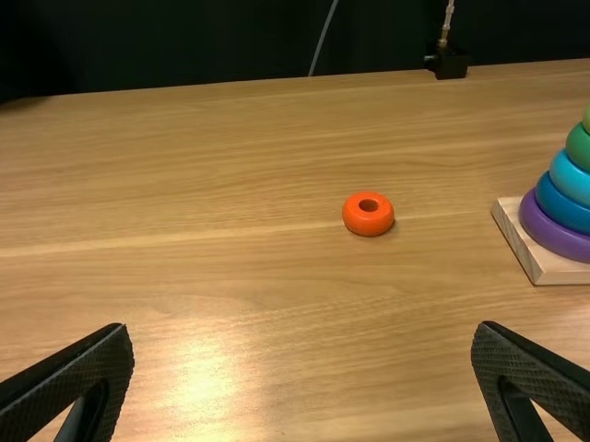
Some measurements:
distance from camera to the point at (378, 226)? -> Roughly 11.6 in
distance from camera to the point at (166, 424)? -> Roughly 7.8 in
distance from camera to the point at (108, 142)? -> Roughly 17.4 in
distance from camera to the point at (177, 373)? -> Roughly 8.6 in
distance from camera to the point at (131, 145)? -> Roughly 17.1 in
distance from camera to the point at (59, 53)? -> Roughly 21.5 in
